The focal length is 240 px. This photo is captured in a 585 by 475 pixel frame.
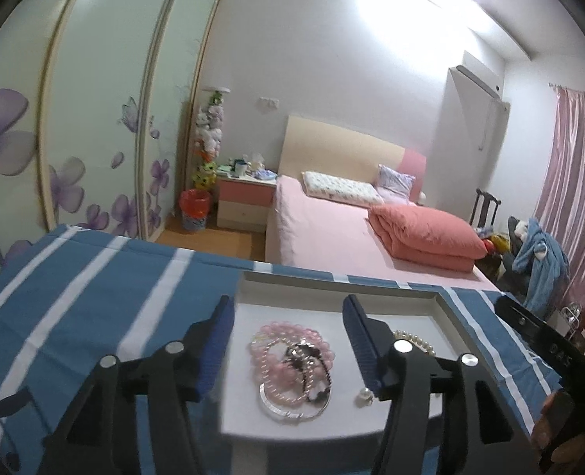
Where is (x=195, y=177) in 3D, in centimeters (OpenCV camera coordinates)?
(-83.7, -52.0, 192.2)

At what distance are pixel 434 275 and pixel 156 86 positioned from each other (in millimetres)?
1979

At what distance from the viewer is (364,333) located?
0.282 feet

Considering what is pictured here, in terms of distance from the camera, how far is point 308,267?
0.98 m

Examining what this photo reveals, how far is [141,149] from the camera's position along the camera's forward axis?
116.3 cm

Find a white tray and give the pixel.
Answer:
(444,306)

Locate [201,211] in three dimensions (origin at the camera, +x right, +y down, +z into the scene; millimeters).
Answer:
(-732, -211, 1826)

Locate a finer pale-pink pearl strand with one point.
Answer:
(269, 364)

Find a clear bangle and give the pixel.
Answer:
(289, 413)

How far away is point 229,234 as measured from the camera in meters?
1.94

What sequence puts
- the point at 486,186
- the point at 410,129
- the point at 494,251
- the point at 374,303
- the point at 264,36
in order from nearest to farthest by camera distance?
the point at 374,303 < the point at 264,36 < the point at 494,251 < the point at 410,129 < the point at 486,186

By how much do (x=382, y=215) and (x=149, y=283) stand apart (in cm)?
139.5

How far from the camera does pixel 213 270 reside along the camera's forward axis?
0.34 m

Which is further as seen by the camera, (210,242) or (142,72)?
(210,242)

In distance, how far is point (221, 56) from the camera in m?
1.63

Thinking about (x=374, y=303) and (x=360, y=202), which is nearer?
(x=374, y=303)

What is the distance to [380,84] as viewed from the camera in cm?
184.9

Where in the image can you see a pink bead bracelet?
(290, 337)

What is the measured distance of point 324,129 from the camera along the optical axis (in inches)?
77.87

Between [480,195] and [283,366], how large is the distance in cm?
280.0

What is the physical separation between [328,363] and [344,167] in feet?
6.90
